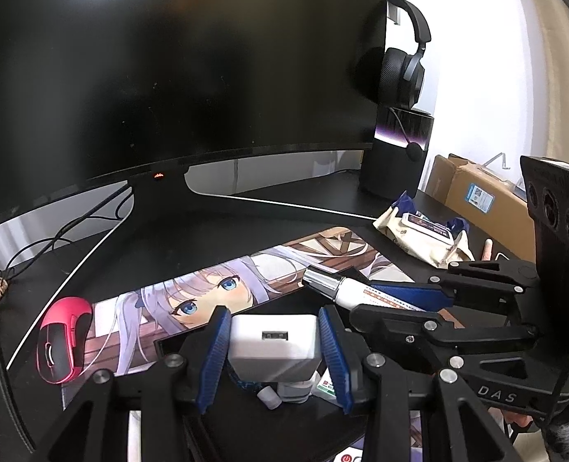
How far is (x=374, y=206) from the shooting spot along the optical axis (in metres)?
0.470

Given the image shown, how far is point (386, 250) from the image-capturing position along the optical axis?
35.8cm

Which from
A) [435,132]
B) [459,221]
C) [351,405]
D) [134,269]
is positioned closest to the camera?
[351,405]

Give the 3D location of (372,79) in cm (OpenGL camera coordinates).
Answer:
(12.5, 21.5, -29.7)

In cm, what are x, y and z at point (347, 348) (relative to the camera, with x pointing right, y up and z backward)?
(2.3, -4.3, -8.3)

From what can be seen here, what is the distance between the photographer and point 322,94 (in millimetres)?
270

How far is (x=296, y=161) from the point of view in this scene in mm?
555

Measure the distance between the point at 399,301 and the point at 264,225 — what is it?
0.279 meters

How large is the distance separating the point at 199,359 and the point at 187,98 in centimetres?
21.5

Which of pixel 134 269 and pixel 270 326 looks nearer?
pixel 270 326

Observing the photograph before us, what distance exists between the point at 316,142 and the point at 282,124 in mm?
57

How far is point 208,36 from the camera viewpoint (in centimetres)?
17.3

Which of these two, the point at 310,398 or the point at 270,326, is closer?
the point at 270,326

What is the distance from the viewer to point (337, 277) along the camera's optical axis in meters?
0.154

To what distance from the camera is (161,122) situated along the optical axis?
0.195 meters

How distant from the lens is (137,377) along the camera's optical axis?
64 millimetres

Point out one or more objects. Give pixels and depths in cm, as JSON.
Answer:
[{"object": "black tray", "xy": [260, 433], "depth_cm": 15.0}, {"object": "white charger", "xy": [272, 341], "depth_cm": 10.5}]

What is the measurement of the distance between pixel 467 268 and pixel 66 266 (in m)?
0.491
